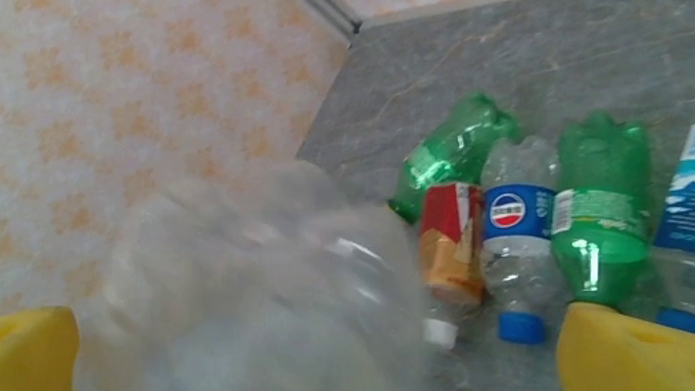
In a coordinate system for this image where y increases upward, would the white cap at column 442, row 334 get a higher y value than the blue label at column 518, row 207?
no

Which side edge of the image, right or left, would the blue cap at column 518, row 327 reach first if pushed sideways along the shortest route out?
right

